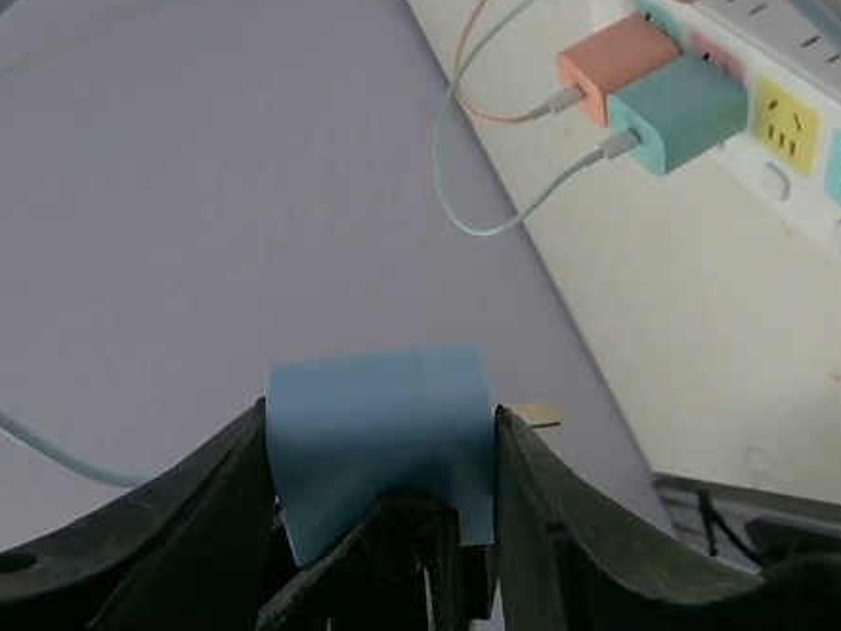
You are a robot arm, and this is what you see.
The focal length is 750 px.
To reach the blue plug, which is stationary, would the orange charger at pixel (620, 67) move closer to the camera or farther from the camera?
closer
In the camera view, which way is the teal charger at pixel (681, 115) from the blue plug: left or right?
right
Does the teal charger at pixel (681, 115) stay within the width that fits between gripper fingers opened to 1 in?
no
